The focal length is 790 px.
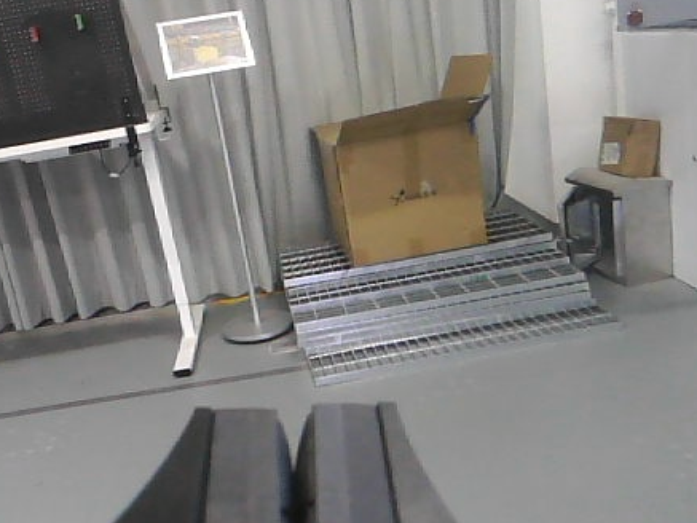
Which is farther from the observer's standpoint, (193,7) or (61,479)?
(193,7)

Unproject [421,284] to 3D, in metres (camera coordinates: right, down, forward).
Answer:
(0.248, 0.079, 2.704)

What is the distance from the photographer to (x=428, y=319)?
8.522 ft

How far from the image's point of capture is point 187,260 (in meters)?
3.216

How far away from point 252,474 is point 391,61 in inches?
128.11

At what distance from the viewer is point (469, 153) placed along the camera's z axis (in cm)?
272.7

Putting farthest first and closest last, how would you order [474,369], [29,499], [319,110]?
[319,110], [474,369], [29,499]

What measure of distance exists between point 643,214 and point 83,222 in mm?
2108

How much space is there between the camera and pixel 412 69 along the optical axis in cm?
325.8

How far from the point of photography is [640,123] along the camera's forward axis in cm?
278.3

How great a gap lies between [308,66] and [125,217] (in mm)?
966

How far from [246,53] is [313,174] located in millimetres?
841

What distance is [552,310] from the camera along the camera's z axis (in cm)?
264.4

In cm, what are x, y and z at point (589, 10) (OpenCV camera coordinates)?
(91.2, -95.8, 309.9)

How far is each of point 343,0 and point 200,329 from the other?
55.41 inches

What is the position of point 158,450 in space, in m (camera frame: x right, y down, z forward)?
(-0.515, 0.515, 2.121)

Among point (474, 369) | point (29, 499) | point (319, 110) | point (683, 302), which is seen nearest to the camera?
point (29, 499)

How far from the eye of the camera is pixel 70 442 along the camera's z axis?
88.97 inches

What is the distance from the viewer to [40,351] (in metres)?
3.022

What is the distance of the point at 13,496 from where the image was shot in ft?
6.613

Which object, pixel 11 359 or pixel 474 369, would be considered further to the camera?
pixel 11 359

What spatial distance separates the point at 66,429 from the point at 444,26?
2.043 meters

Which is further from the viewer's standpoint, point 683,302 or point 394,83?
point 394,83
